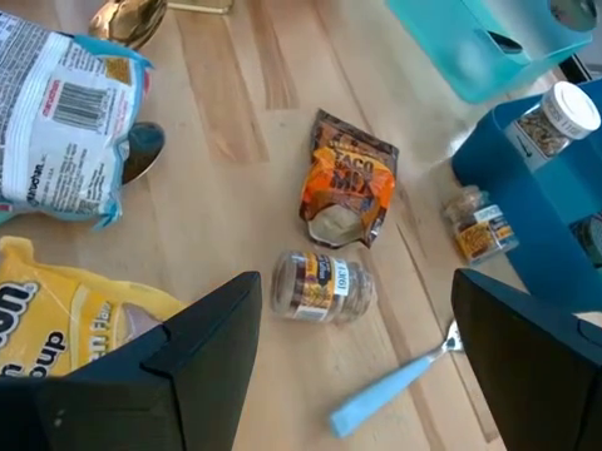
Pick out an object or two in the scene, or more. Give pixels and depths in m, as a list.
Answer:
- small jar (320, 287): 0.236 m
- yellow ramen packet (43, 327): 0.182 m
- blue-handled utensil (386, 388): 0.255 m
- taco seasoning packet (349, 182): 0.294 m

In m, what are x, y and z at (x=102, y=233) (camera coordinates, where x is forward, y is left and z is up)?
(0.249, 0.117, -0.005)

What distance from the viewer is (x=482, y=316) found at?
87mm

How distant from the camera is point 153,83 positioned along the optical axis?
0.305 m

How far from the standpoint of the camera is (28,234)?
0.236 m

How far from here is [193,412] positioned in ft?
0.216

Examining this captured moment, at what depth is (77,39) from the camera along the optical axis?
25.9 centimetres

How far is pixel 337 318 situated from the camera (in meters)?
0.248

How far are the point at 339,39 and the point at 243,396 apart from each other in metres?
0.379

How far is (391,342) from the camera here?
0.915 feet

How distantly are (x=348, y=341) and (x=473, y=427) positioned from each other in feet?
0.351

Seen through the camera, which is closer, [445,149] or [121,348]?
[121,348]

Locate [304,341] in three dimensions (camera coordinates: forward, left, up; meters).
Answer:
(0.260, -0.002, -0.074)

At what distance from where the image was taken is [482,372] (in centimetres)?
8.9

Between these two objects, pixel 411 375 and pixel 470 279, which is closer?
pixel 470 279

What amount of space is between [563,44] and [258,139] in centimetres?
39.7

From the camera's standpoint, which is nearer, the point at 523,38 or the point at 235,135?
the point at 235,135

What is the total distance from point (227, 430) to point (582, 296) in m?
0.316
